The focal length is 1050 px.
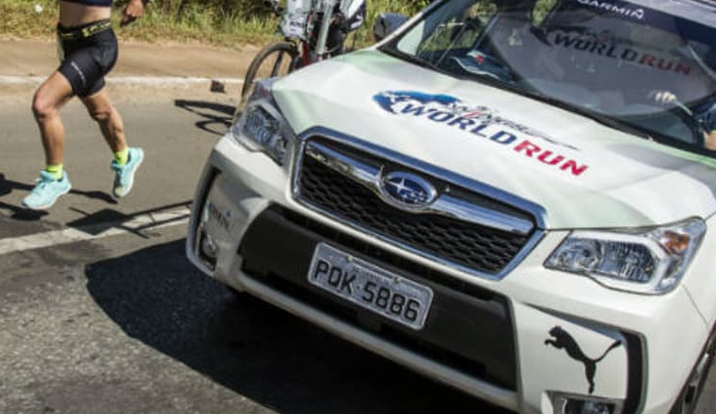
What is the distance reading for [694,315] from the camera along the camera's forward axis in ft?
12.3

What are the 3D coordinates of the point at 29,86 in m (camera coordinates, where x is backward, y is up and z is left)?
(-8.92, 1.04, 2.84)

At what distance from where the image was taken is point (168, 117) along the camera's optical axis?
32.9 feet

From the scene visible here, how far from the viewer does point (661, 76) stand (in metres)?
4.86

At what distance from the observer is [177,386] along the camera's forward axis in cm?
409

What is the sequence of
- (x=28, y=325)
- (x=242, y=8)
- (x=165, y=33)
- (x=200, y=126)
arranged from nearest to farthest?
(x=28, y=325) → (x=200, y=126) → (x=165, y=33) → (x=242, y=8)

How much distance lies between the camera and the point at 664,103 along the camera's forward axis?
474cm

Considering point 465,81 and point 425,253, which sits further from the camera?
point 465,81

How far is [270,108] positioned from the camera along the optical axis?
4.18 m

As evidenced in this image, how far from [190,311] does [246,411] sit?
3.20ft

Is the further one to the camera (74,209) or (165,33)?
(165,33)

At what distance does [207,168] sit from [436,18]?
5.40 ft

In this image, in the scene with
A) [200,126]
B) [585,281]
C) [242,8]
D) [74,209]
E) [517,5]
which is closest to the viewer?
[585,281]

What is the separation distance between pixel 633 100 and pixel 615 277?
142 centimetres

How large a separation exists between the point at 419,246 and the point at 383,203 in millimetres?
204

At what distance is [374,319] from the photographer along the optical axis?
379cm

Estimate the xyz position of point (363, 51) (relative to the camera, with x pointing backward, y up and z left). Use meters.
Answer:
(-5.08, 0.76, -0.03)

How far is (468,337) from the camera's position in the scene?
3.63 m

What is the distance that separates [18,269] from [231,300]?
1.03m

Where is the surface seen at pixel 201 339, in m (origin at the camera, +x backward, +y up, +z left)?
(-4.59, -0.58, 0.68)

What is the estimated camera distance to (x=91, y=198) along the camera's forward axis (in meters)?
6.54

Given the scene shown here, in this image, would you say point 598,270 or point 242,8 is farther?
point 242,8

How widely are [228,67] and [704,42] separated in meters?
8.73
